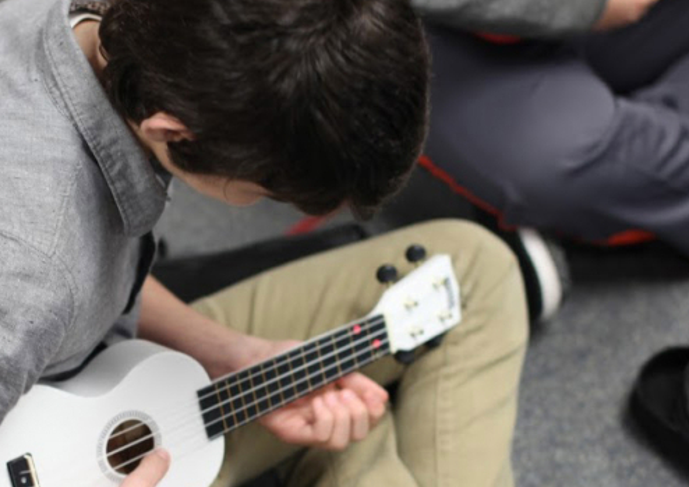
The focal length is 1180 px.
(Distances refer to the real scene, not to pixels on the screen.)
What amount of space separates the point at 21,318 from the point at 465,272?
59 centimetres

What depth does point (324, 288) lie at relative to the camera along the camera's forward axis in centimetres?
123

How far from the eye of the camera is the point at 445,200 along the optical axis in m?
1.60

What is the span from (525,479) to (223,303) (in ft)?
1.29

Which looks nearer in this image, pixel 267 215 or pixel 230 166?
pixel 230 166

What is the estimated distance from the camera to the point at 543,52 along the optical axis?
4.76ft

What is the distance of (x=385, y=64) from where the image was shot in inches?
30.0

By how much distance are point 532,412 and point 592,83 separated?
15.8 inches

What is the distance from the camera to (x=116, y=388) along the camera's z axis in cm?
97

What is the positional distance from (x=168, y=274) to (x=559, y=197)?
472mm

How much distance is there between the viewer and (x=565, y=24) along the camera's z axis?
135 cm

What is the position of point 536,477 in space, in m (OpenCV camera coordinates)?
(0.21, 0.26, 1.31)

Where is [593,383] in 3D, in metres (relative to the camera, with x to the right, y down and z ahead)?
(0.30, 0.17, 1.42)

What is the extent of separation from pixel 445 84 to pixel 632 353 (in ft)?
1.32

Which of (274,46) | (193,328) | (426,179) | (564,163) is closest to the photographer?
(274,46)

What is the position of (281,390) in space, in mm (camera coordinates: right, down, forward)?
(-58, 134, 1066)

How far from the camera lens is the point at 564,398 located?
55.1 inches

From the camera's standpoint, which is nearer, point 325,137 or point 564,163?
point 325,137

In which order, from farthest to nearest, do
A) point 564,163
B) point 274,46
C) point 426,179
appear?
point 426,179
point 564,163
point 274,46

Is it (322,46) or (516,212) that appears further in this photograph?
(516,212)

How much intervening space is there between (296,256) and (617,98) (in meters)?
0.44

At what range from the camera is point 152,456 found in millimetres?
972

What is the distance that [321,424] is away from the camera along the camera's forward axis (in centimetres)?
106
